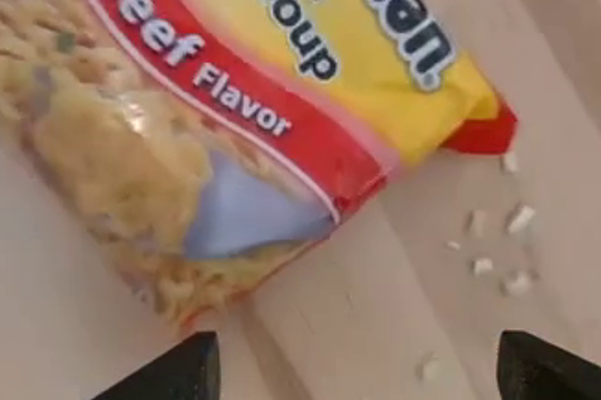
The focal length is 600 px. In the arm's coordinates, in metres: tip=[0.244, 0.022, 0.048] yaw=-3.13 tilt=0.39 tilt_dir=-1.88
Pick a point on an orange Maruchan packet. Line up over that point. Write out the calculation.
Orange Maruchan packet: at (214, 65)
Where the gripper would land: (320, 316)
Error right in the image ≈ -0.029 m
Error up in the image ≈ 0.060 m
Image right, in the arm's axes = (cos(yaw), sin(yaw)) = (cos(-3.13), sin(-3.13)) = (-1.000, -0.012)
Image up, in the arm's axes = (-sin(yaw), cos(yaw)) = (0.012, -1.000)
Move = error right * image right + error up * image up = -0.029 * (-1.000, -0.012) + 0.060 * (0.012, -1.000) = (0.030, -0.060) m
Goal = tip + move = (0.244, 0.022) + (0.030, -0.060) = (0.274, -0.038) m
Distance to move = sqrt(0.030^2 + (-0.060)^2) = 0.067 m
Lined up to begin with (within 0.02 m)? 0.067 >= 0.02, so no
